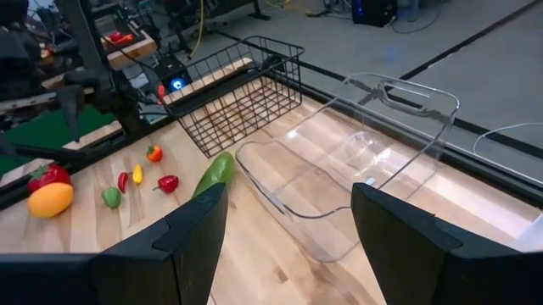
<question>Work out how far left or right the green cucumber at (219, 173) is from the claw. Give it in cm. Roughly is fine. Tell me briefly.</question>
<answer>9 cm to the left or so.</answer>
<question>In gripper-forward terms, how far away is the green cucumber at (219, 173) from the tips (cm)? Roughly is fine. Tell me briefly.</question>
<answer>31 cm along the approach axis.</answer>
